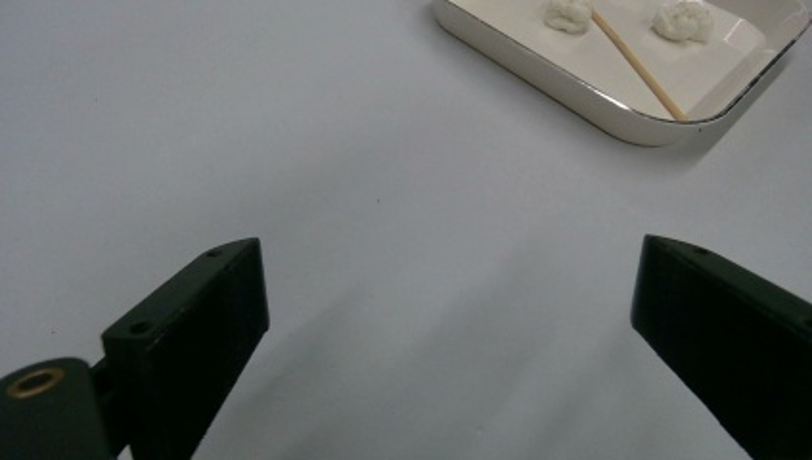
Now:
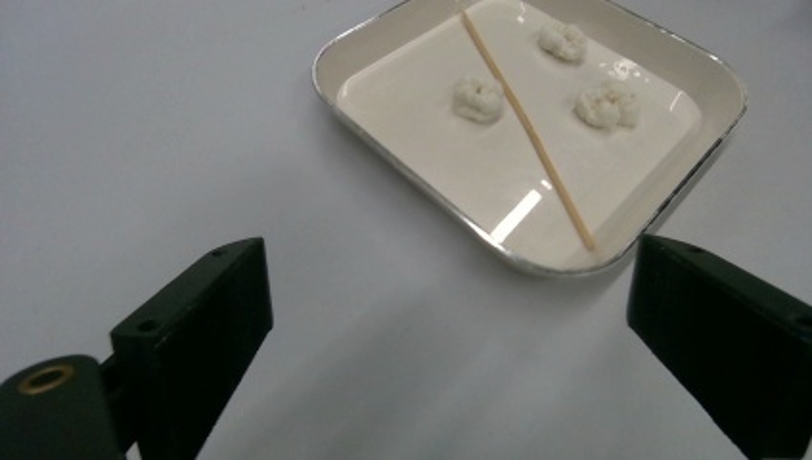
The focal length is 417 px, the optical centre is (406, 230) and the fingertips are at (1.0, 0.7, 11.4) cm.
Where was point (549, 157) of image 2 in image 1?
[636, 58]
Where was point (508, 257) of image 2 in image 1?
[623, 110]
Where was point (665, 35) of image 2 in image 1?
out of view
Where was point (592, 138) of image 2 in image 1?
[670, 50]
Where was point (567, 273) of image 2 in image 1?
[672, 122]
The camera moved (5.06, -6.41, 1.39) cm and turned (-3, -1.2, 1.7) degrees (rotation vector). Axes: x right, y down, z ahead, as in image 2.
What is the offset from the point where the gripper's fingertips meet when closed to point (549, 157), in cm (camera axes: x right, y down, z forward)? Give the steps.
Match in image 1: (636, 58)
Lens distortion: small
Corrected for the turn = (636, 58) rotated by (3, 1.2, -1.7) degrees = (648, 22)
Parallax in y = 22 - 157 = -135 px
Pixels from centre = 22 - 230 = -208 px
Depth = (focal length · move down - pixels from centre · move ahead) / parallax = (417 · (-6.41) - (-208) · 1.39) / (-135) = (-2672.97 - (-289.12)) / (-135) = -2383.85 / (-135) = 17.7 cm
Right of the camera = (x - centre x) · depth / focal length = (549 - 406) · 17.7 / 417 = 6.1 cm
Down from the camera = (y - centre y) · depth / focal length = (157 - 230) · 17.7 / 417 = -3.1 cm
From the fingertips = (right, down, depth) - fingertips = (6.1, -3.1, 17.7) - (1.0, 0.7, 11.4) = (5.1, -3.8, 6.3) cm
Would the fingertips close on that exact spot? no
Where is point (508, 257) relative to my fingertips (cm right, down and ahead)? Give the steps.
Match in image 1: (623, 110)
Lens distortion: small
Corrected for the turn = (623, 110) rotated by (3, 1.2, -1.7) degrees = (634, 78)
Parallax in y = 78 - 257 = -179 px
Pixels from centre = 78 - 230 = -152 px
Depth = (focal length · move down - pixels from centre · move ahead) / parallax = (417 · (-6.41) - (-152) · 1.39) / (-179) = (-2672.97 - (-211.28)) / (-179) = -2461.69 / (-179) = 13.8 cm
Right of the camera = (x - centre x) · depth / focal length = (508 - 406) · 13.8 / 417 = 3.4 cm
Down from the camera = (y - centre y) · depth / focal length = (257 - 230) · 13.8 / 417 = 0.9 cm
From the fingertips = (right, down, depth) - fingertips = (3.4, 0.9, 13.8) - (1.0, 0.7, 11.4) = (2.4, 0.2, 2.4) cm
Would the fingertips close on that exact spot? no
